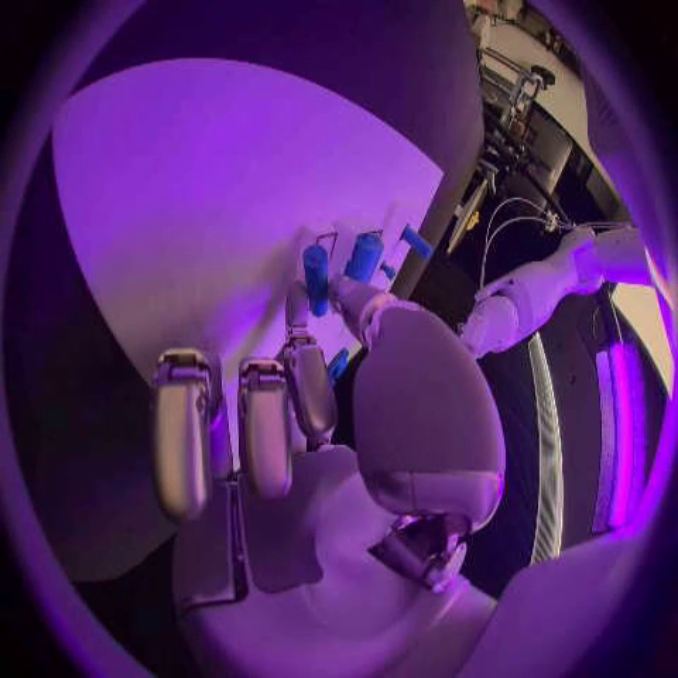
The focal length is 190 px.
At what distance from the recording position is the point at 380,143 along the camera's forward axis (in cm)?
11.2

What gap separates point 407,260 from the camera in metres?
0.375

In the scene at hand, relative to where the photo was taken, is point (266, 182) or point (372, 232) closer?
point (266, 182)

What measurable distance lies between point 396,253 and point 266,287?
21.6cm

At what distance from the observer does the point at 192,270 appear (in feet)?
0.237

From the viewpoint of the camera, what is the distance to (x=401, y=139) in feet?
0.408

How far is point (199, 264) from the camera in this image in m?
0.074

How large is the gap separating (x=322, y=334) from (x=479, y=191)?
1.605 metres

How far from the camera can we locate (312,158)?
86 millimetres

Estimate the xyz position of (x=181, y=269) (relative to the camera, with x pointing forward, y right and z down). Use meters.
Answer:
(0.067, -0.069, -0.025)

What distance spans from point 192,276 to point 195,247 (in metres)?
0.012

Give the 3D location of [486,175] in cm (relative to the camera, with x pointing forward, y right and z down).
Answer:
(89.2, 106.1, -91.2)

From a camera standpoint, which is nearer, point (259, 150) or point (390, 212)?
point (259, 150)

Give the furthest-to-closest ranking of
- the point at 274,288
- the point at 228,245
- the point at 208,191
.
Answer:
the point at 274,288
the point at 228,245
the point at 208,191

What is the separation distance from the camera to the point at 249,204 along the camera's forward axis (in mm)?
77

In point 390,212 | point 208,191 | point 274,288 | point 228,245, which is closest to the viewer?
point 208,191

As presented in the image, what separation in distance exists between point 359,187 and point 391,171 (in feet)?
0.152

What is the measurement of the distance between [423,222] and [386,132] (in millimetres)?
237

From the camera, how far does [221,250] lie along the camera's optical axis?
3.12 inches

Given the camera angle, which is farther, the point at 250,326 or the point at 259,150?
the point at 250,326

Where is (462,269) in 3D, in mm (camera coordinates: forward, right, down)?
(1938, 1538, -666)

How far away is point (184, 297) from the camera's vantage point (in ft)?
0.247

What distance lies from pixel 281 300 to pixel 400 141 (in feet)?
0.489
